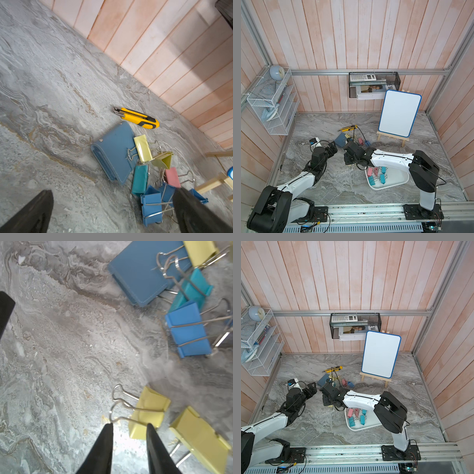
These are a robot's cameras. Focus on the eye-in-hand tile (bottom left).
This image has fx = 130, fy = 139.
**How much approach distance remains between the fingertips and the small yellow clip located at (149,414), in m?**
0.038 m

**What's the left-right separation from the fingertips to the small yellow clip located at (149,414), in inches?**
right 0.8 in

